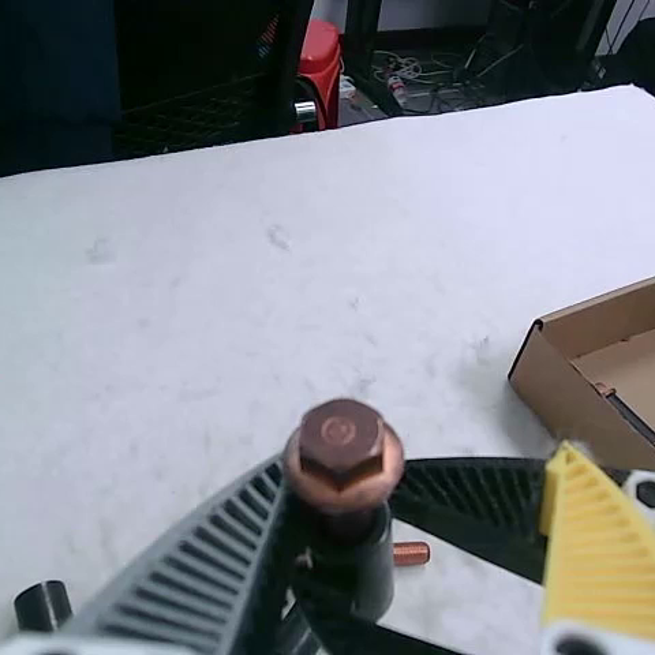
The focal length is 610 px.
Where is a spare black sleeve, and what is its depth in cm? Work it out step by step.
Position in the image: (42, 601)
Endpoints: (15, 613), (68, 602)
Size in the image = √((68 − 15)² + (613 − 602)²) = 54 px
Physical size ≈ 2.3 cm
Distance = focal length × physical size / size in the image = 610 × 2.3 / 54 = 26.0 cm
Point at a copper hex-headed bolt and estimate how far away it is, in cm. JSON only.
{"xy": [344, 455], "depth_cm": 11.3}
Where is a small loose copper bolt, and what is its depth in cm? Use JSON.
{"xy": [410, 553], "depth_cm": 31.4}
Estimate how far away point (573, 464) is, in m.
0.129
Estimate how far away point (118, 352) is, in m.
0.402
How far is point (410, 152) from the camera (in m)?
0.615
